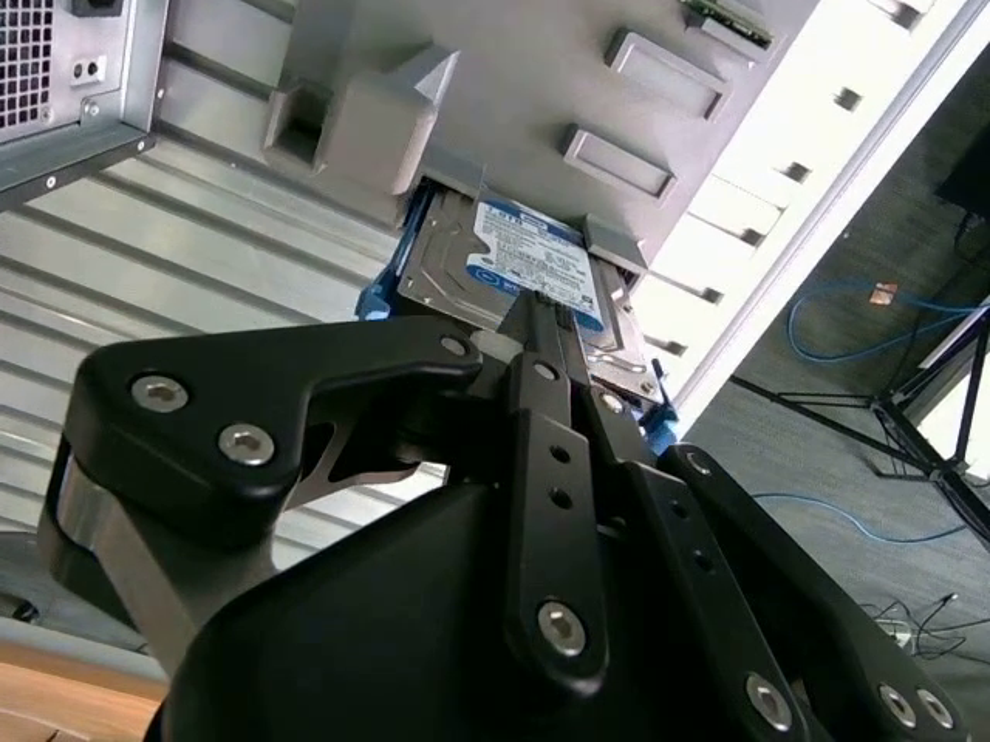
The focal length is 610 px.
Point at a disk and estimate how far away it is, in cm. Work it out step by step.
Location: (526, 263)
Endpoints: (419, 232), (638, 326)
Size in pixels = √((638 − 419)² + (326 − 232)²) = 238 px
True size ≈ 9.8 cm
Depth = focal length × true size ÷ size in pixels = 610 × 9.8 ÷ 238 = 25.1 cm
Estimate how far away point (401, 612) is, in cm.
6.6
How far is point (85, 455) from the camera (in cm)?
7.2
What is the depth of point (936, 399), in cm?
121.7
